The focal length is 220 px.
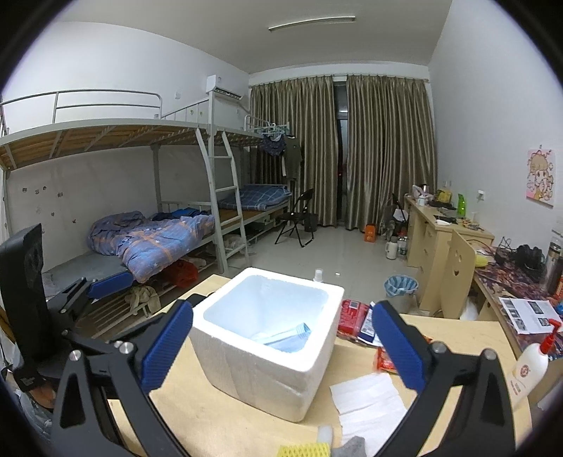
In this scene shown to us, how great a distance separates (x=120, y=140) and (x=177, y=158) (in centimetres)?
107.6

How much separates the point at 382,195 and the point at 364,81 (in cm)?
196.8

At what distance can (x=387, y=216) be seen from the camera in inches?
115.74

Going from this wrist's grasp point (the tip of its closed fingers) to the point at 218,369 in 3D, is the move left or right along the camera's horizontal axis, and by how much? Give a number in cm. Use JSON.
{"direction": "left", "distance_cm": 8.9}

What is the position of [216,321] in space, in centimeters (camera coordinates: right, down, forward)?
(-9.5, 11.9, 28.7)

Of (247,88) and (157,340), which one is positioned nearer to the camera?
(157,340)

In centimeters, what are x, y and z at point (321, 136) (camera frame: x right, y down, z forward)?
(67.3, -171.7, 329.4)

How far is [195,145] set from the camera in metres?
2.71

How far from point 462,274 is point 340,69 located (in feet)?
12.20

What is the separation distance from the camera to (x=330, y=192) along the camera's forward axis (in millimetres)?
3530

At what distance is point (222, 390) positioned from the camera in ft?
0.94

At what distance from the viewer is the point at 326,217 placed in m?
3.66

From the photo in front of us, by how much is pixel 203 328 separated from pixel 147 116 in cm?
281.1

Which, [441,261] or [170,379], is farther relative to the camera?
[441,261]

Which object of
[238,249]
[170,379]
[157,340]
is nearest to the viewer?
[157,340]

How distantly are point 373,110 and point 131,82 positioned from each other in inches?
136.32

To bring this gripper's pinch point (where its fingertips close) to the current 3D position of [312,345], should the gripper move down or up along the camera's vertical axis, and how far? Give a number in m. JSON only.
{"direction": "down", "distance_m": 0.080}

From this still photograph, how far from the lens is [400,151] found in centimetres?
281.6

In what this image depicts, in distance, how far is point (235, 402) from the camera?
0.27 m

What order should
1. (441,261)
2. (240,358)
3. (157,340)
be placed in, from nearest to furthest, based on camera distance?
(157,340), (240,358), (441,261)

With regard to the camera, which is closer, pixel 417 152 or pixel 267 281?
pixel 267 281

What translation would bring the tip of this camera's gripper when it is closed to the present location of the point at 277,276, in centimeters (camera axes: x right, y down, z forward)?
(-0.8, 2.7, 23.7)

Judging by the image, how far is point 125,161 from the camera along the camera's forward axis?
1.80 metres

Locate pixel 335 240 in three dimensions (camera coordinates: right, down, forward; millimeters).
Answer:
(786, 15, 3093)

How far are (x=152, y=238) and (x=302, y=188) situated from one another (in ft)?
9.32

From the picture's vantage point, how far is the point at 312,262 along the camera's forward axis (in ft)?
7.99

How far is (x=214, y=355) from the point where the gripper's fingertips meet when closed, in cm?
18.3
